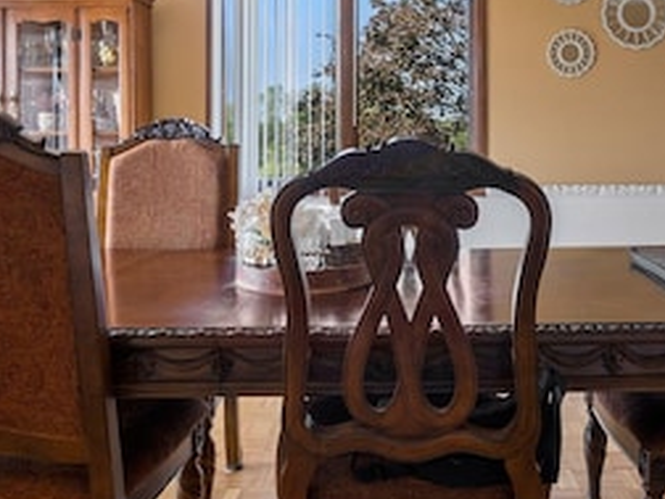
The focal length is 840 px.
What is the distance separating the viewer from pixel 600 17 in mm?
4032

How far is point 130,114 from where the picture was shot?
3.96m

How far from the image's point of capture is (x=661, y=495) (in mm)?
1807

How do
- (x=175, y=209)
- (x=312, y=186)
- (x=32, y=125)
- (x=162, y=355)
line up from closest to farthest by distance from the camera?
(x=312, y=186)
(x=162, y=355)
(x=175, y=209)
(x=32, y=125)

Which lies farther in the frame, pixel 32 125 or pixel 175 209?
pixel 32 125

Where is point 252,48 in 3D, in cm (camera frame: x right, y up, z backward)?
(-40, 101, -415)

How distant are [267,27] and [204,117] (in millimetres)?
551

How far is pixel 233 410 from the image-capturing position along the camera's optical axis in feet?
9.18

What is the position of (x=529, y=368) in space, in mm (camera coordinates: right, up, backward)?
(315, -184, -1345)

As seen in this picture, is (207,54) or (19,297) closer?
(19,297)

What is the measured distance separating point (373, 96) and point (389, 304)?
118 inches

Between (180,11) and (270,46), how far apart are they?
485mm

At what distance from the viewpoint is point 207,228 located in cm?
253

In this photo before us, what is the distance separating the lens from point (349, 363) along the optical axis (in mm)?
1363

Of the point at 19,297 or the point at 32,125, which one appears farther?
the point at 32,125

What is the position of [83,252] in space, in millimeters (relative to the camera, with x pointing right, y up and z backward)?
(-378, 3, -1344)

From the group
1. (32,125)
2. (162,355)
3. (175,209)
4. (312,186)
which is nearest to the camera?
(312,186)

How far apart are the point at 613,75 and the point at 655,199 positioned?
0.66 meters

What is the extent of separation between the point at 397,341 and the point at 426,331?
5 centimetres

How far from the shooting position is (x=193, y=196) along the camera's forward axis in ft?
8.32

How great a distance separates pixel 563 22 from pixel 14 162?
3369mm

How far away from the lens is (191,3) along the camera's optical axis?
416 centimetres

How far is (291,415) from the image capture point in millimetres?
1401
